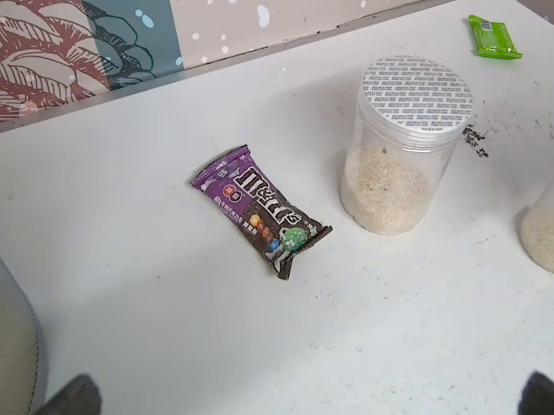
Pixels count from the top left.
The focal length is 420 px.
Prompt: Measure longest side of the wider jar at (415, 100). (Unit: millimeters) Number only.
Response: 141

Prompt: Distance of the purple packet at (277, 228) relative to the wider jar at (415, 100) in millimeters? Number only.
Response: 143

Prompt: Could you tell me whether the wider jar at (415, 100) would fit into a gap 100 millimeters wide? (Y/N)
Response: Y.

